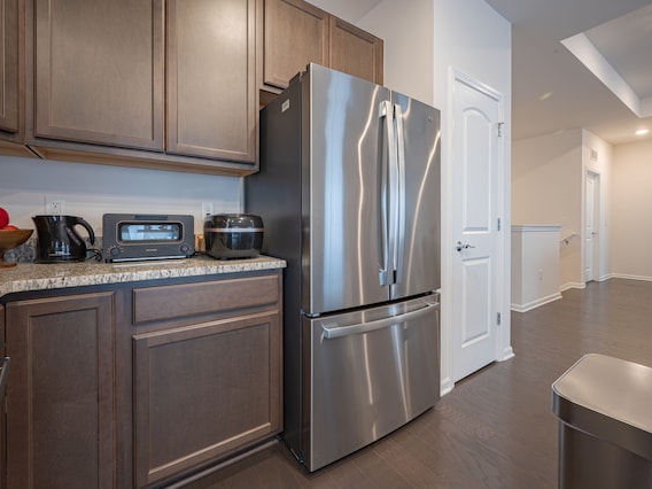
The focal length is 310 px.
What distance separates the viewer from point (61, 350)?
3.68 ft

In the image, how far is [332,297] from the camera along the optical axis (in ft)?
4.84

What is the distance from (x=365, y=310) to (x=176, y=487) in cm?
113

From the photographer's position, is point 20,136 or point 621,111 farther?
point 621,111

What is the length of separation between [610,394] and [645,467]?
163 mm

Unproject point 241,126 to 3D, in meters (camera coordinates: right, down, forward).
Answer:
(-0.47, -0.66, 1.78)

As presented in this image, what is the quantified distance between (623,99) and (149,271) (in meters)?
6.06

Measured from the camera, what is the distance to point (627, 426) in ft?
2.06

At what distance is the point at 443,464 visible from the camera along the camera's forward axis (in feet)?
4.85

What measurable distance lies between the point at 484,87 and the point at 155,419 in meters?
2.90

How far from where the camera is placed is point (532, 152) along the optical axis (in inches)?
244

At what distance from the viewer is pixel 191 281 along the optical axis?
1.35m

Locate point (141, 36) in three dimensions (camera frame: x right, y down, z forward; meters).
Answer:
(-0.87, -0.99, 1.52)

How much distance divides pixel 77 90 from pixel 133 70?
254 mm

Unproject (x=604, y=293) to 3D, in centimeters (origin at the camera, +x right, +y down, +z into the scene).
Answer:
(459, 80, 508)

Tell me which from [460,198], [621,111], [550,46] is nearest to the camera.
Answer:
[460,198]

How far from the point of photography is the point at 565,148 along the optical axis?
568 centimetres

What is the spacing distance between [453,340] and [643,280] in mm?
6729

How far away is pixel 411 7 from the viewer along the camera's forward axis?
211cm

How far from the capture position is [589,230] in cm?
588

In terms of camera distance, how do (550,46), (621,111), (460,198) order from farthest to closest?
1. (621,111)
2. (550,46)
3. (460,198)

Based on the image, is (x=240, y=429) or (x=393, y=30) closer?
(x=240, y=429)

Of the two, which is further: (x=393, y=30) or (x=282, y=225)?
(x=393, y=30)
